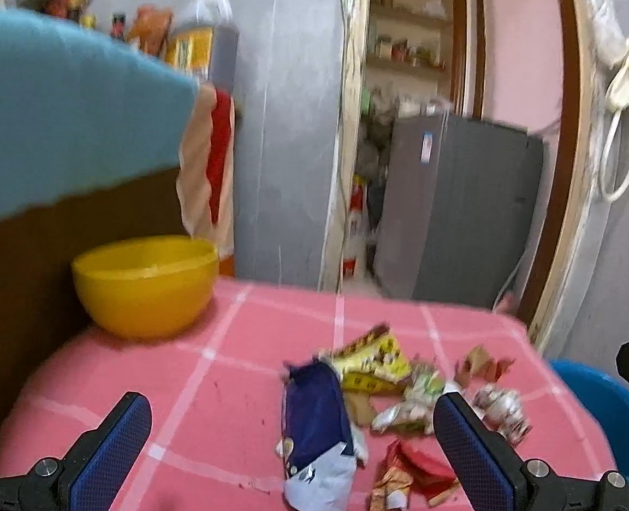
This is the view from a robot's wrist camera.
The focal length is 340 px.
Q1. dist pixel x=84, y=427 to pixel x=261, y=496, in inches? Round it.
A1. 4 inches

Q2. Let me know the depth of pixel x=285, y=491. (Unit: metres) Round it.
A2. 0.13 metres

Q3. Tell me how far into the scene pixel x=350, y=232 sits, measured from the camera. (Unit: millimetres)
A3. 1661 millimetres

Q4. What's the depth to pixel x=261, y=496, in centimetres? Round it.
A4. 14 centimetres

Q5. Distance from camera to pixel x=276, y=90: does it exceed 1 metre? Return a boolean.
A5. False

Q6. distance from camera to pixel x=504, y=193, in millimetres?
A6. 1108 millimetres

